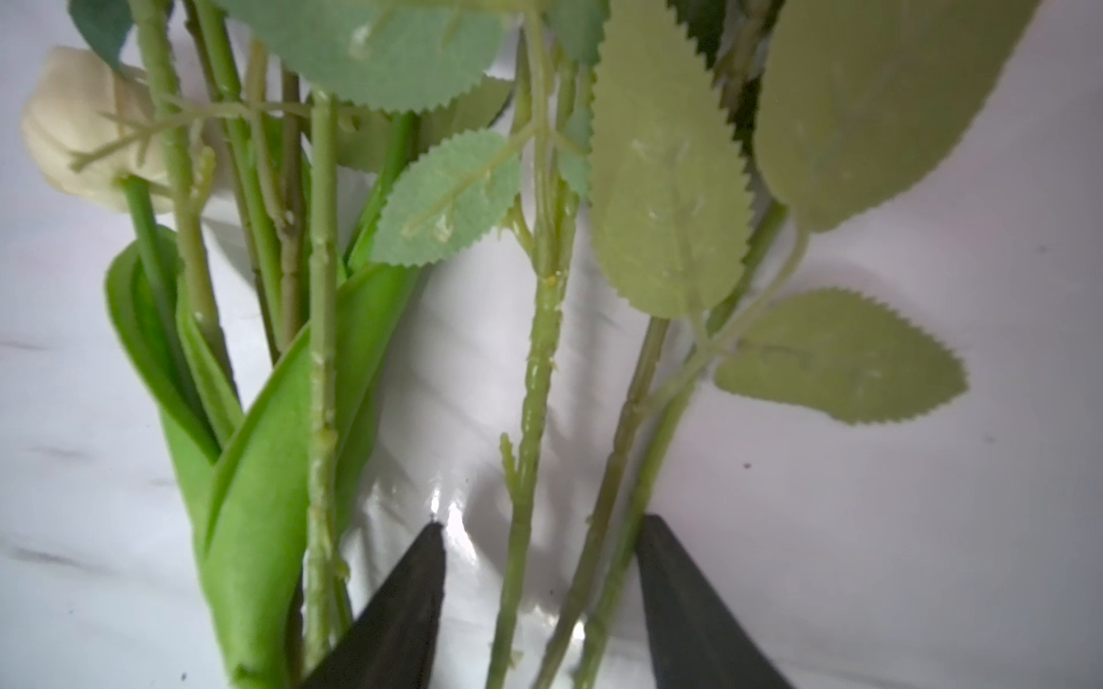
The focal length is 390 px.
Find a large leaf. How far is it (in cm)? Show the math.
Position in the image: (829, 352)
Edges: (832, 416), (863, 297)
Size in the image = sqrt((863 - 832)**2 + (416 - 297)**2) = 123 px
Real size ~ 2.4 cm
Distance from the camera = focal length * real size / size in the image = 390 * 2.4 / 123 = 7.6 cm
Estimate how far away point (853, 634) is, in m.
0.089
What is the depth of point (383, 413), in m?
0.110
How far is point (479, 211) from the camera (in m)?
0.077
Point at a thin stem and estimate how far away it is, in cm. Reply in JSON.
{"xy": [327, 541], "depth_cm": 8.0}
